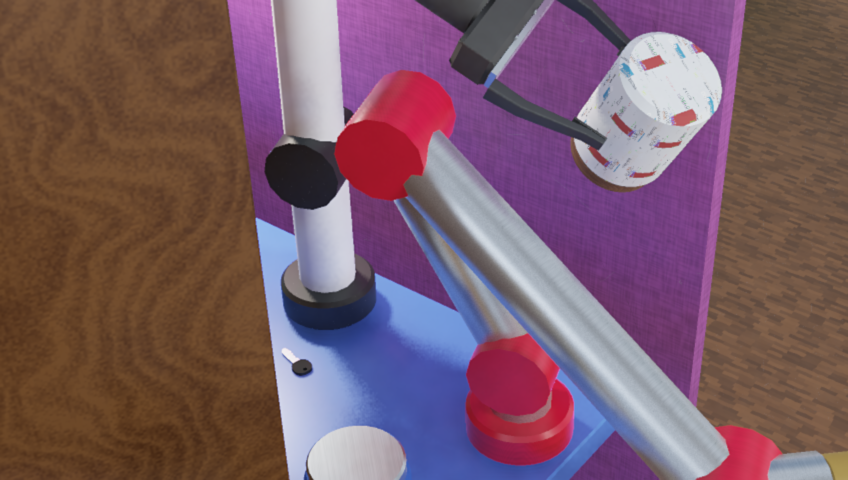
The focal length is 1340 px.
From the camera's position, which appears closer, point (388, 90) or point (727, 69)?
point (388, 90)

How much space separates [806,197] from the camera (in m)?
2.80

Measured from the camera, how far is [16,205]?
2.471 feet

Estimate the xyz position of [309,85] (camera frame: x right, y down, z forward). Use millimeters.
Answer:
(-101, -136, 1176)

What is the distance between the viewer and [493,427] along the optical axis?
1.16m

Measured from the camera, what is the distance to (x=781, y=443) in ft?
7.32

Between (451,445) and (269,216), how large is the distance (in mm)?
551

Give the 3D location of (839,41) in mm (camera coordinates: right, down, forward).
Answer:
(1034, -494, 3336)

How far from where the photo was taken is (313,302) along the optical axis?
51.30 inches

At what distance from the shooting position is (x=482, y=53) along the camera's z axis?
1.08 m

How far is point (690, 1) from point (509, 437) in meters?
0.40

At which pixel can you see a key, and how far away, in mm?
(298, 364), 1278 mm

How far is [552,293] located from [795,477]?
218 millimetres

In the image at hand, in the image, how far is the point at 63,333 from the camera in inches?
32.03

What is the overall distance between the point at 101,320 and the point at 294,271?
0.53 m

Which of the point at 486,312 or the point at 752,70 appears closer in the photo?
the point at 486,312

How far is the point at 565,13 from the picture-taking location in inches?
47.28

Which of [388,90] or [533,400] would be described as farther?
[533,400]
